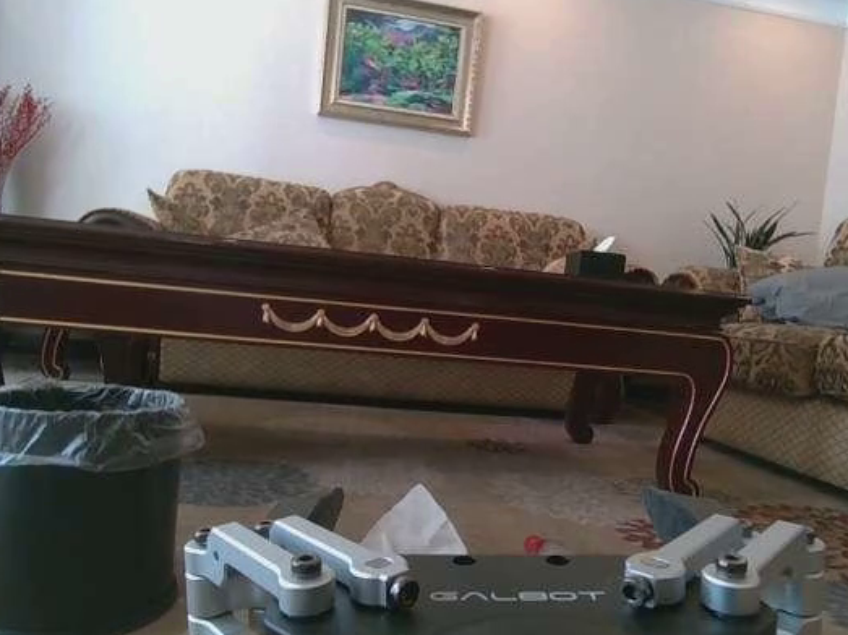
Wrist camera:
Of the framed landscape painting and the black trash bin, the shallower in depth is the black trash bin.
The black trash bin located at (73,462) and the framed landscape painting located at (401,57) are 10.3 feet apart.
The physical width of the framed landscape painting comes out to 2.6 feet.
